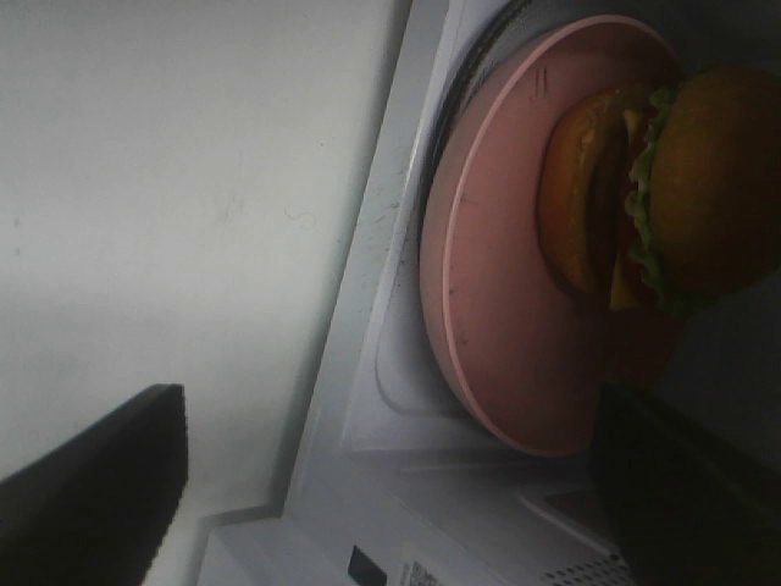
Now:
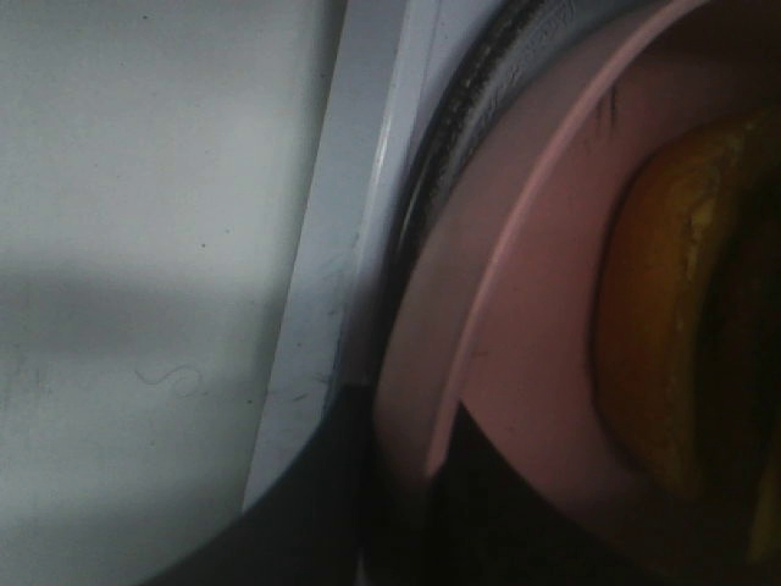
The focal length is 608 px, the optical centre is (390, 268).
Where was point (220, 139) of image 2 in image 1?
[330, 71]
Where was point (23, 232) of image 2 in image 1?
[247, 106]
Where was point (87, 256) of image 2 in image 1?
[271, 123]
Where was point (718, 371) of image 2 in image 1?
[581, 209]
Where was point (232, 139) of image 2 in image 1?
[336, 72]
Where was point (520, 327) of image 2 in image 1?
[478, 178]
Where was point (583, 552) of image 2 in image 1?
on the gripper
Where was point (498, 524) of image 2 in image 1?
on the gripper
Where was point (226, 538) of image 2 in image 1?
on the gripper
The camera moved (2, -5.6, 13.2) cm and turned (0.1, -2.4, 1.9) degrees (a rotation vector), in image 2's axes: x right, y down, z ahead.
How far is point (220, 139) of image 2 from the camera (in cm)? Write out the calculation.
In image 1: (330, 71)
Lens distortion: small
Without the rotation = (330, 71) rotated by (-0.1, 2.4, -1.9) degrees = (349, 75)
Parallax in x = 349 - 220 = 129 px
Pixels from centre = 349 - 390 = -41 px
Depth = (focal length * move right - pixels from centre * move ahead) / parallax = (608 * 2 - (-41) * 13.2) / 129 = (1216 - (-541.2)) / 129 = 1757.2 / 129 = 13.6 cm
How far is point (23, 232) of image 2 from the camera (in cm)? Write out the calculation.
In image 1: (247, 106)
Lens distortion: small
Without the rotation = (247, 106) rotated by (-0.1, 2.4, -1.9) degrees = (268, 113)
Parallax in x = 268 - 23 = 245 px
Pixels from centre = 268 - 390 = -122 px
Depth = (focal length * move right - pixels from centre * move ahead) / parallax = (608 * 2 - (-122) * 13.2) / 245 = (1216 - (-1610.4)) / 245 = 2826.4 / 245 = 11.5 cm
